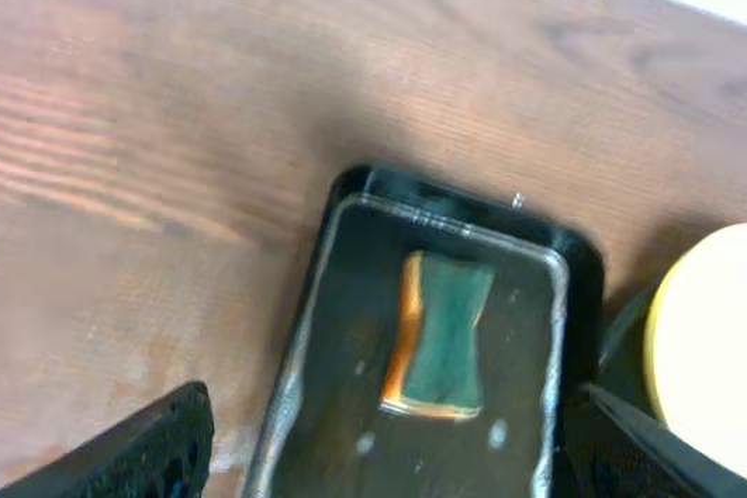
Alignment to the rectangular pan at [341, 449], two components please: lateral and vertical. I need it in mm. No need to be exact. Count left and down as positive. (29, 150)
